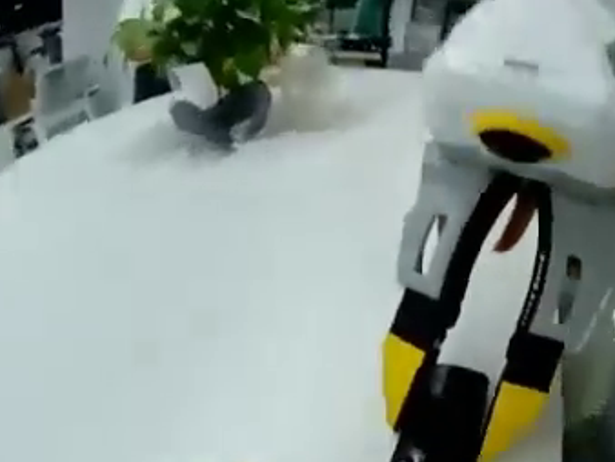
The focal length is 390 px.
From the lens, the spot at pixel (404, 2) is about 4.95 m away.
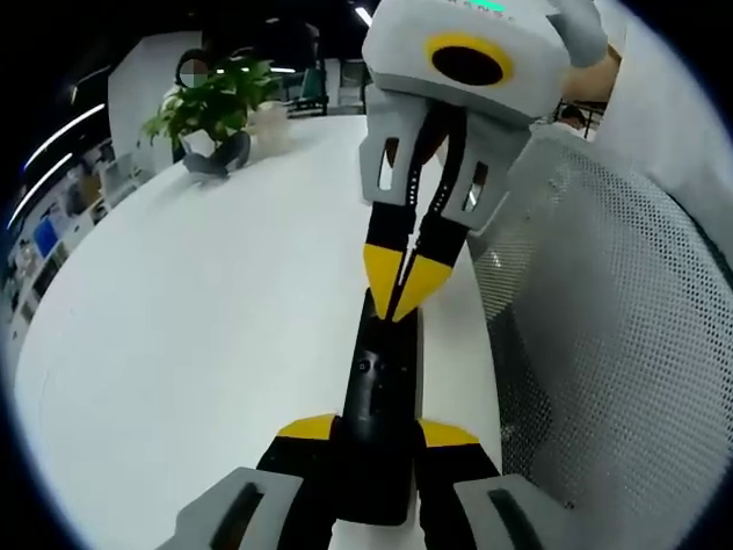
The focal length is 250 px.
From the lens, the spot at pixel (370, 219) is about 0.13 m away.
